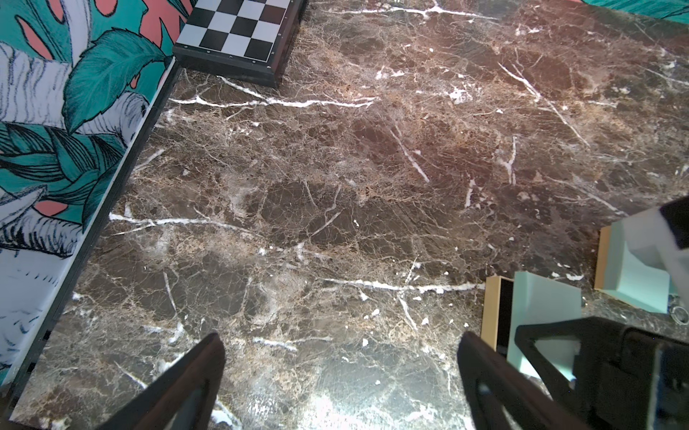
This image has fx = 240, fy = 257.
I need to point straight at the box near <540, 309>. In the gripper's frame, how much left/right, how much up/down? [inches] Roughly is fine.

7in to the right; 3in down

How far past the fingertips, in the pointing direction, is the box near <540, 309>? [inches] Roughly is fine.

around 4in

